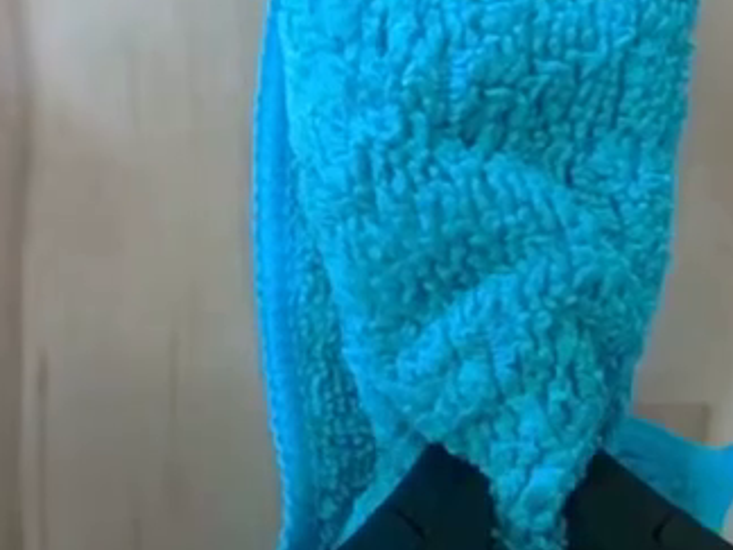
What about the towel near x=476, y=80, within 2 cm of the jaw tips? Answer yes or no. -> no
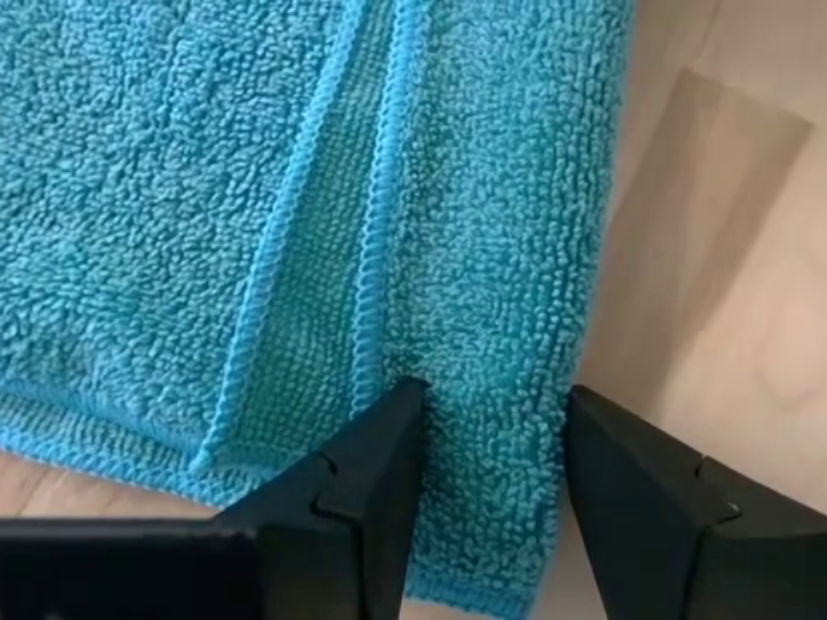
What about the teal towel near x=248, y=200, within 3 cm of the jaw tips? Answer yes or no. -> no
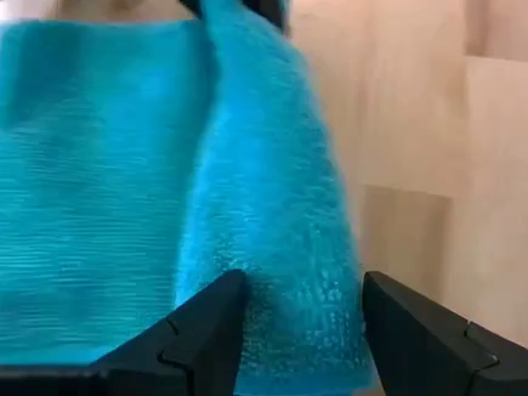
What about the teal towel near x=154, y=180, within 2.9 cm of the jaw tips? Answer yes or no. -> no
